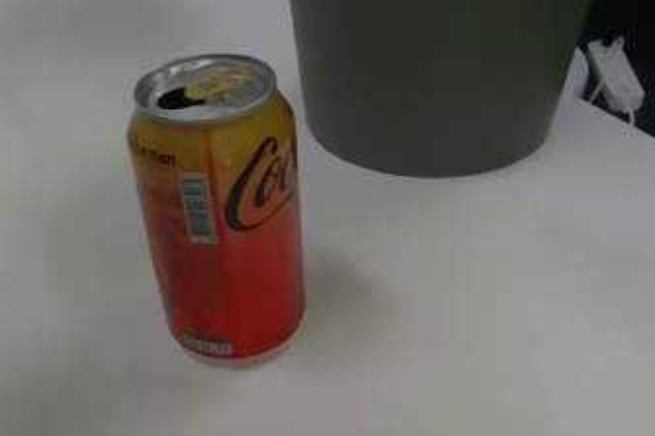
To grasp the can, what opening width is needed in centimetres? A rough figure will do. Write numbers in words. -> Six centimetres
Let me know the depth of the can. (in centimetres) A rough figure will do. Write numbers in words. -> Twenty-eight centimetres
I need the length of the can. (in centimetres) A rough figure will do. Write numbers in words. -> Thirteen centimetres
